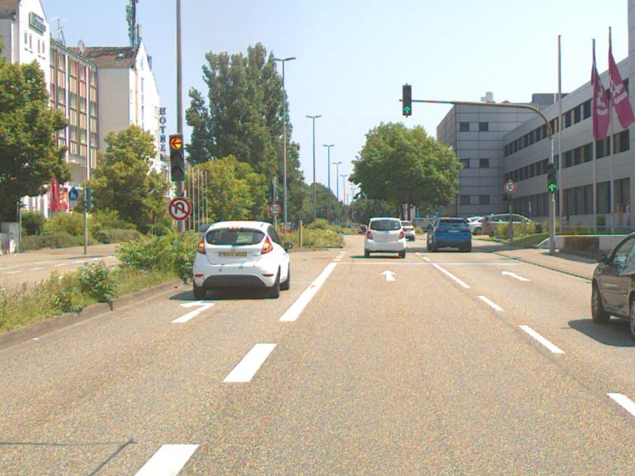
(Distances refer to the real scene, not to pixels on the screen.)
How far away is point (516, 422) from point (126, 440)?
2880 mm

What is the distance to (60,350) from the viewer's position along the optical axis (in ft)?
42.5

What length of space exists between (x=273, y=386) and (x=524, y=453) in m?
3.47

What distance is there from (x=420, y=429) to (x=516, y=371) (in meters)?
3.17

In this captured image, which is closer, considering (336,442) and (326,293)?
(336,442)

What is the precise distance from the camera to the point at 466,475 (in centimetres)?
651

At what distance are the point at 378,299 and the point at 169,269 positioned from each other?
6659 mm

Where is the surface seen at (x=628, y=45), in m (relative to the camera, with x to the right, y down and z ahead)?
(17.58, -10.37, 59.91)

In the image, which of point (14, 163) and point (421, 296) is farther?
point (14, 163)

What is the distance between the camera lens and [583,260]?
3517 centimetres

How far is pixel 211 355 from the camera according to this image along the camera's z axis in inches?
488

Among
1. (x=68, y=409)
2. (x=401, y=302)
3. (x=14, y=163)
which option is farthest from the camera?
(x=14, y=163)

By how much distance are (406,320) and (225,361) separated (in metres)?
5.05

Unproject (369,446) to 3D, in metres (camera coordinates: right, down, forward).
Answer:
(0.35, 1.34, 7.31)

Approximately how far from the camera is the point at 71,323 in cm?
1610

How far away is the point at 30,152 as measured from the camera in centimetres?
5516

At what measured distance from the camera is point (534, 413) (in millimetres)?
8488

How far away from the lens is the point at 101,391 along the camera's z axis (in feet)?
32.1

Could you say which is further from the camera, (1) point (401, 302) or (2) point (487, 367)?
(1) point (401, 302)

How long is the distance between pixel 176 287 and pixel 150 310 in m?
5.90

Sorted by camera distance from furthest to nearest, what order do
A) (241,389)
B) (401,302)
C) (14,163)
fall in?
(14,163) > (401,302) > (241,389)

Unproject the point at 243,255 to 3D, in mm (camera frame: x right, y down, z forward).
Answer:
(-1422, 331, 21138)

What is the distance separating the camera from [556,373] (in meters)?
10.7
